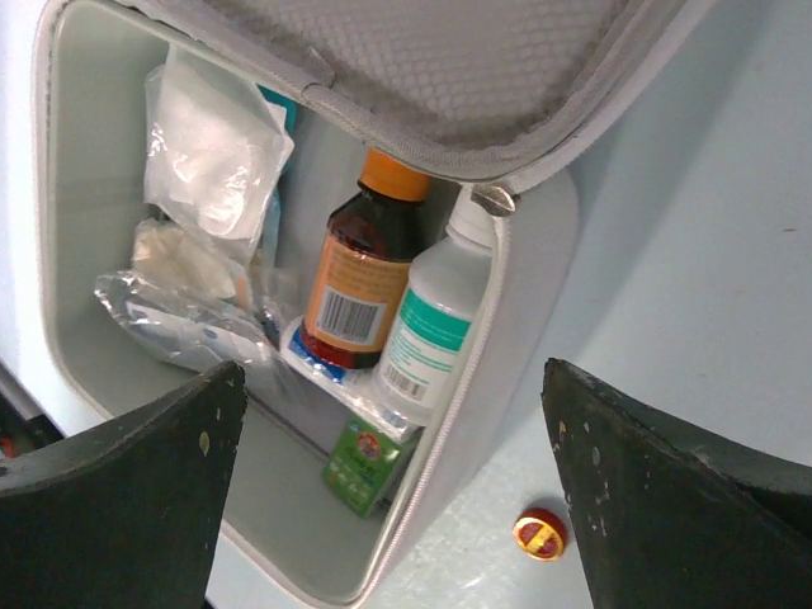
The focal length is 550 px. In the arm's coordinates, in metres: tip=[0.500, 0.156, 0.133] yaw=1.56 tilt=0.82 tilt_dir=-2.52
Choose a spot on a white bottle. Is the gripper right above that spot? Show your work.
White bottle: at (448, 269)
Where the gripper would land: (533, 291)
Error right in the picture ≈ -0.018 m
Error up in the picture ≈ 0.015 m
Picture right, in the arm's axes = (cos(yaw), sin(yaw)) = (cos(1.56), sin(1.56)) = (0.011, 1.000)
Picture up, in the arm's axes = (-sin(yaw), cos(yaw)) = (-1.000, 0.011)
Move = error right × picture right + error up × picture up = -0.018 × (0.011, 1.000) + 0.015 × (-1.000, 0.011) = (-0.015, -0.018) m
New position = tip + move = (0.500, 0.156) + (-0.015, -0.018) = (0.485, 0.138) m
Distance to move = √((-0.015)² + (-0.018)²) = 0.023 m
Lined up (within 0.02 m)? 0.023 ≥ 0.02, so no
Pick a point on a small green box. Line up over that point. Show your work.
Small green box: at (366, 462)
Where the gripper would land: (533, 291)
Error right in the picture ≈ -0.076 m
Error up in the picture ≈ -0.097 m
Picture right, in the arm's axes = (cos(yaw), sin(yaw)) = (cos(1.56), sin(1.56)) = (0.011, 1.000)
Picture up, in the arm's axes = (-sin(yaw), cos(yaw)) = (-1.000, 0.011)
Move = error right × picture right + error up × picture up = -0.076 × (0.011, 1.000) + (-0.097) × (-1.000, 0.011) = (0.096, -0.077) m
New position = tip + move = (0.500, 0.156) + (0.096, -0.077) = (0.596, 0.079) m
Distance to move = √(0.096² + (-0.077)²) = 0.123 m
Lined up to begin with (within 0.02 m)? 0.123 ≥ 0.02, so no
